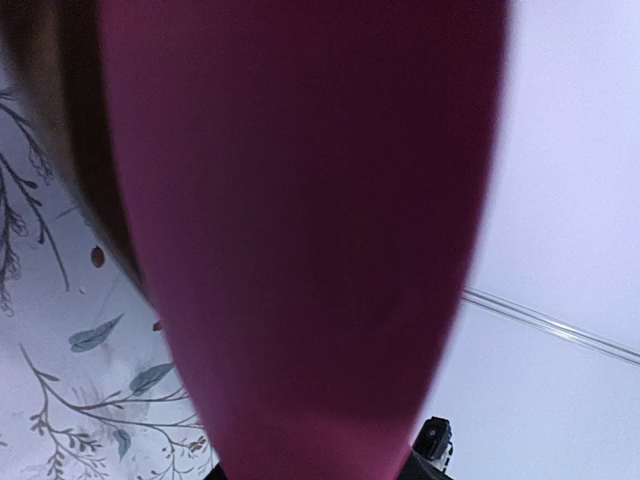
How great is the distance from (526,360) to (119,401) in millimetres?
850

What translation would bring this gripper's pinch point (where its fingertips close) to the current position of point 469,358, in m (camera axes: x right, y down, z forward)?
(0.363, 0.242, 0.629)

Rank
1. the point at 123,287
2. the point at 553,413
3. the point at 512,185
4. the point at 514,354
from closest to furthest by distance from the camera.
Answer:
1. the point at 123,287
2. the point at 512,185
3. the point at 553,413
4. the point at 514,354

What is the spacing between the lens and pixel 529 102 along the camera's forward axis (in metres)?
0.407

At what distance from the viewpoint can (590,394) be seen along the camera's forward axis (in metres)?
0.581

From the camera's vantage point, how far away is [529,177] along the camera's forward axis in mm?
498

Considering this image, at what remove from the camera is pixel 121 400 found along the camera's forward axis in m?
0.129

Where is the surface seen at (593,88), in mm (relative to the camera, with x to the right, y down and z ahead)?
(378, -201, 330)

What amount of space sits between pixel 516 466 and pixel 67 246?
2.743 feet

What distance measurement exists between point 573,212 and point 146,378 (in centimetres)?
64.8

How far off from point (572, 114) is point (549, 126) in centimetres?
4.4

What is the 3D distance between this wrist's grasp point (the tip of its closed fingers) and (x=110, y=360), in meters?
0.092

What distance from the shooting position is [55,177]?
0.273 ft

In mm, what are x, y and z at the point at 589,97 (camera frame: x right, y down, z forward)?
(379, -192, 342)

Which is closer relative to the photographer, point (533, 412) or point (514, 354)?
point (533, 412)

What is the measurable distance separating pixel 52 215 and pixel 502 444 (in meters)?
0.829

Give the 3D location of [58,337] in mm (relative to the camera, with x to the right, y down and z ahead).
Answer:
(-94, 37, 96)

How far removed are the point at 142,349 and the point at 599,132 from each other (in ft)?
1.908

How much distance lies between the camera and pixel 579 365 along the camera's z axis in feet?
2.086

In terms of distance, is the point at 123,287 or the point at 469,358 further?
the point at 469,358

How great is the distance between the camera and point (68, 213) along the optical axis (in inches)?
3.56

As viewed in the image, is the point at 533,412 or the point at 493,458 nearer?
the point at 493,458

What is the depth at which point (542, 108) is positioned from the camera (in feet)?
1.317

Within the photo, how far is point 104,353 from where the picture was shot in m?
0.116

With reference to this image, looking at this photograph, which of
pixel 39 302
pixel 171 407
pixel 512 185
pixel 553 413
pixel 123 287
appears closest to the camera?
pixel 39 302

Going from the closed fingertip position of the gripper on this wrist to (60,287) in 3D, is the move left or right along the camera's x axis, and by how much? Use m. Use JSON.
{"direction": "left", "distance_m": 0.089}

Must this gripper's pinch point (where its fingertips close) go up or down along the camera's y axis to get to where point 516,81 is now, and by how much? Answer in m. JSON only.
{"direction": "up", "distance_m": 0.272}
